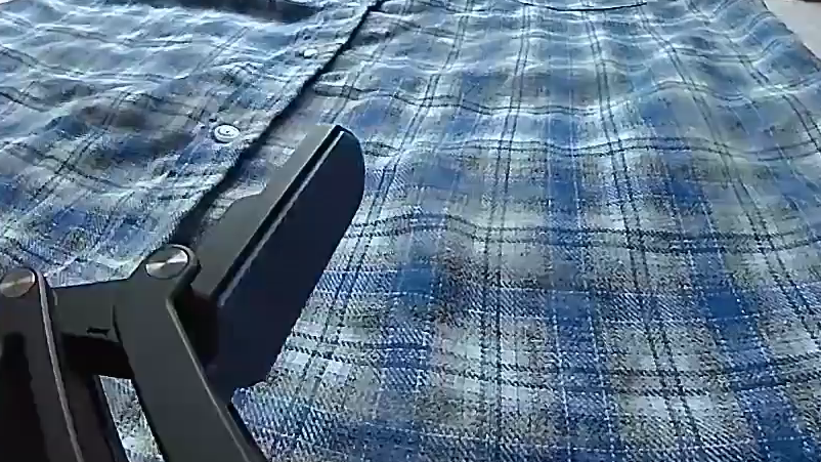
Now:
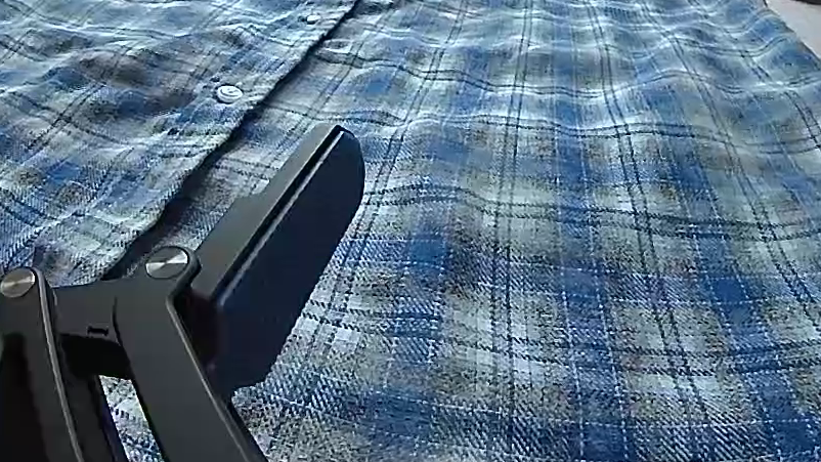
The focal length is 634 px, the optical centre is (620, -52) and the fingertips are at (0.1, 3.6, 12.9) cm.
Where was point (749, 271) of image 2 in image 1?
[746, 285]
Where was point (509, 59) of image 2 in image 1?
[505, 81]
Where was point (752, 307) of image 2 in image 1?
[748, 322]
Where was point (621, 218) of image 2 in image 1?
[613, 237]
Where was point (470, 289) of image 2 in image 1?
[460, 317]
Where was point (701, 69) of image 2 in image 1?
[698, 78]
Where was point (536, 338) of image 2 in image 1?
[526, 364]
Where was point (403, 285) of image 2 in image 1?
[393, 316]
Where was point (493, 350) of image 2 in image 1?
[481, 378]
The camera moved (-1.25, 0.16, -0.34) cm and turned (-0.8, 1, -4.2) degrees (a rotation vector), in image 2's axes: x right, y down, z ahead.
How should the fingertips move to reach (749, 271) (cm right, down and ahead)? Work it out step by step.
In image 1: (746, 285)
Lens distortion: too large to triangulate
Depth by eye: about 17.1 cm
Right of the camera: about 3.9 cm
Down from the camera: about 9.8 cm
Offset = (right, down, depth) - fingertips = (3.9, 9.8, 17.1) - (0.1, 3.6, 12.9) = (3.8, 6.2, 4.2) cm
Between the fingers? no
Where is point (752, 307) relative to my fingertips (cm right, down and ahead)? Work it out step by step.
In image 1: (748, 322)
Lens distortion: too large to triangulate
Depth by eye: about 15.5 cm
Right of the camera: about 3.7 cm
Down from the camera: about 10.1 cm
Offset = (right, down, depth) - fingertips = (3.7, 10.1, 15.5) - (0.1, 3.6, 12.9) = (3.6, 6.5, 2.6) cm
Between the fingers? no
